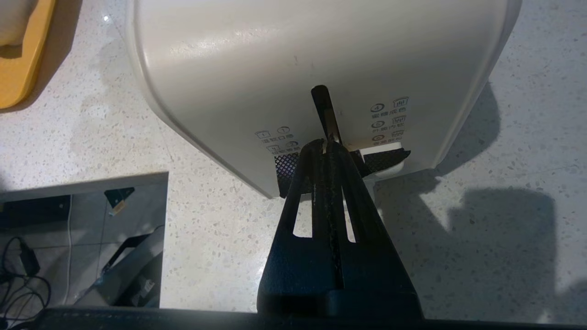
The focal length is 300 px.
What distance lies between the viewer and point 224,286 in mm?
236

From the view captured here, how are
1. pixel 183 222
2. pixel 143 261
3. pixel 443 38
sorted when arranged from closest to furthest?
1. pixel 443 38
2. pixel 183 222
3. pixel 143 261

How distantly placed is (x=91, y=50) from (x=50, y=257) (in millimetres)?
1419

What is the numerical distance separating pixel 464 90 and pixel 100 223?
5.096ft

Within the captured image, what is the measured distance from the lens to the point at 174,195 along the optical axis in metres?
0.269

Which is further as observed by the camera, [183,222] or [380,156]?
[183,222]

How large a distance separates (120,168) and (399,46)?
0.959 feet

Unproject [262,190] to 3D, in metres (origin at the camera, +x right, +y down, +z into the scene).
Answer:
(-0.019, 0.015, 0.182)

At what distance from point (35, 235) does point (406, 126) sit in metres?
1.815

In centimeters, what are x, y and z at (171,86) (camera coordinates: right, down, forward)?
(-3.8, -2.5, 9.3)

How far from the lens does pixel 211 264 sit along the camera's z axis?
244 millimetres

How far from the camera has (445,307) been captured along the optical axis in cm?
19.9

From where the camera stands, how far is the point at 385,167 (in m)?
0.146

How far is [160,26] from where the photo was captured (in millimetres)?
90

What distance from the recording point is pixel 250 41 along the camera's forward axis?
3.43 inches

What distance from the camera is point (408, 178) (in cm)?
22.7

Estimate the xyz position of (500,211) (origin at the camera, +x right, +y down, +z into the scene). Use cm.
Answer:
(14.6, 3.2, 20.6)

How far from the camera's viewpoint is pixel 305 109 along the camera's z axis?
106 millimetres

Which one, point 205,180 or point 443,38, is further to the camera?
point 205,180

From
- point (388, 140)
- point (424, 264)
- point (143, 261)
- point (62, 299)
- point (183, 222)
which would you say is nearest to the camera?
point (388, 140)

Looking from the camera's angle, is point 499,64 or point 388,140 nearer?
point 388,140

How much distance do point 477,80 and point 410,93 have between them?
23 mm
